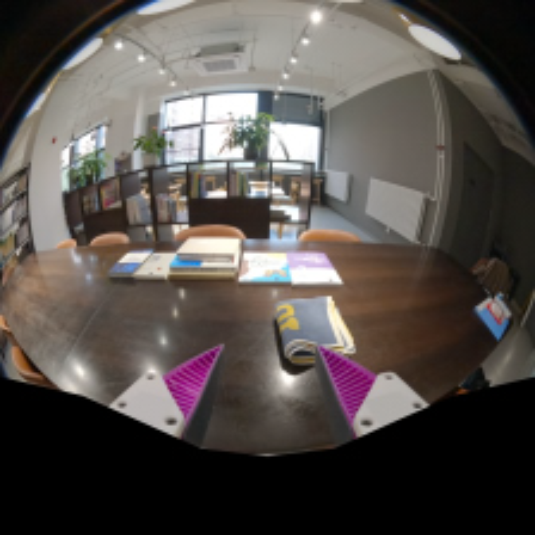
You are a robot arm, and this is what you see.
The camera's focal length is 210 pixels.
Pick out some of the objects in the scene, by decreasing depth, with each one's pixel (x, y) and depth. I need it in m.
1. white radiator: [337, 185], 4.793 m
2. white radiator: [400, 208], 2.510 m
3. green potted plant: [249, 132], 1.551 m
4. orange chair: [314, 235], 1.165 m
5. orange chair: [201, 230], 1.132 m
6. orange chair: [113, 237], 1.106 m
7. purple book: [309, 268], 0.805 m
8. white book: [156, 266], 0.781 m
9. thick beige book: [211, 249], 0.760 m
10. blue and white book: [127, 266], 0.748 m

